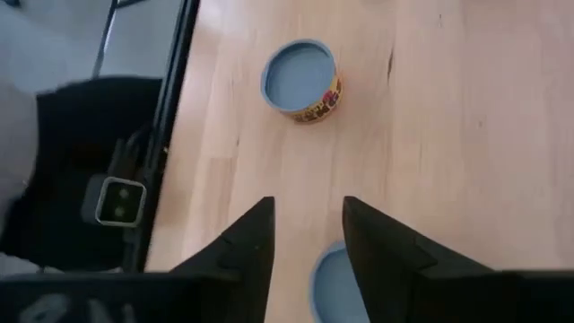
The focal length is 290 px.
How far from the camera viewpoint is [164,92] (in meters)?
0.346

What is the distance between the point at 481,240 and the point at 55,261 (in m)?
0.724

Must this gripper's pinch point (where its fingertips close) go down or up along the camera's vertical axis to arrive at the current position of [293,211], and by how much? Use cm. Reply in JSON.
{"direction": "down", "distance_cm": 2.4}

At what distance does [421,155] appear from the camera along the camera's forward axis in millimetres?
212

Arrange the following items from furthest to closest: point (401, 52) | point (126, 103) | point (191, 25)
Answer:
point (126, 103) > point (191, 25) > point (401, 52)

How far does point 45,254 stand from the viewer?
568mm

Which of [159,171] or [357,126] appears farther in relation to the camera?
[159,171]

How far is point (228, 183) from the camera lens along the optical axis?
279 mm

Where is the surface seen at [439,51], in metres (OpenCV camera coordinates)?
(0.119, -0.084, 0.224)

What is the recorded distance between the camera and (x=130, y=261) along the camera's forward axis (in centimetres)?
30.5

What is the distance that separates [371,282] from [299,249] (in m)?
0.156

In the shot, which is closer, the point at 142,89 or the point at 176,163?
the point at 176,163

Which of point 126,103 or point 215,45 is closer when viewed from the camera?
point 215,45

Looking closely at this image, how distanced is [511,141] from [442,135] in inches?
1.62

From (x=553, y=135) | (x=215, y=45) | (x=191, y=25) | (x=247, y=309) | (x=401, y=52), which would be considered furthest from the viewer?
(x=191, y=25)

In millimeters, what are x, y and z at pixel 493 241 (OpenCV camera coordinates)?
(131, 52, 183)

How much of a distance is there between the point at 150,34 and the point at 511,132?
74.07 inches

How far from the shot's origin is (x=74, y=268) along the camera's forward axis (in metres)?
0.592

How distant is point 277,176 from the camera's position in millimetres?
258

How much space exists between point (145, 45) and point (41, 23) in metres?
1.350

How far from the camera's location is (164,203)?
0.308m

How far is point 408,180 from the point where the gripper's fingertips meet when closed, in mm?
129

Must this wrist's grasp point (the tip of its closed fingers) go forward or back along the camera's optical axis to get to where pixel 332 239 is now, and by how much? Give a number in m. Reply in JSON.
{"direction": "forward", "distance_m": 0.116}

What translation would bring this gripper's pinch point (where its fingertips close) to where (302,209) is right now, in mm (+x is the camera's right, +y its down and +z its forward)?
(3, 22, 132)

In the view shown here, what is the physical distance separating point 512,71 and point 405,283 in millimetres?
208

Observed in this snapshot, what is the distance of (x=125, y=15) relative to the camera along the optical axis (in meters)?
1.825

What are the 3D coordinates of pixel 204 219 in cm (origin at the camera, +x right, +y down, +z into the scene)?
(-7.8, 5.7, 28.0)
